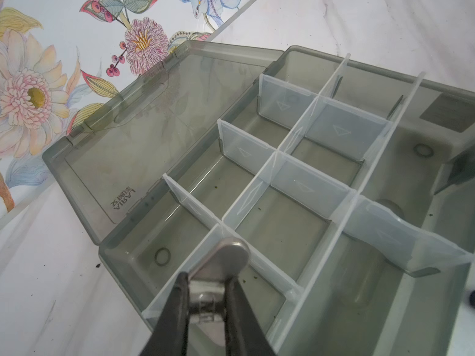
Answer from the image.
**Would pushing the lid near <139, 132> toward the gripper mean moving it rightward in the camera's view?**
yes

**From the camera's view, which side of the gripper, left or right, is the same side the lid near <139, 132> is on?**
left

